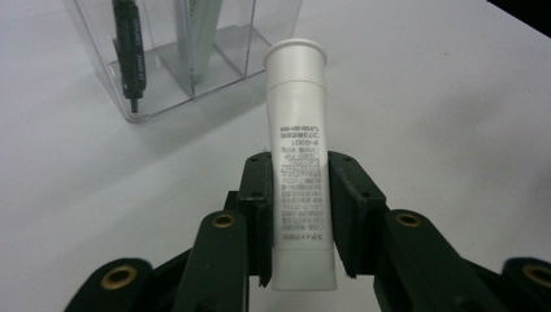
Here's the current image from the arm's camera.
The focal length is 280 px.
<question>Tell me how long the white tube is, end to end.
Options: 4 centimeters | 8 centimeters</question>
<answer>8 centimeters</answer>
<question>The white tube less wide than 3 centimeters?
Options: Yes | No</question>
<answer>Yes</answer>
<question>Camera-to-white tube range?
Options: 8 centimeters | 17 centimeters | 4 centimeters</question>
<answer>8 centimeters</answer>
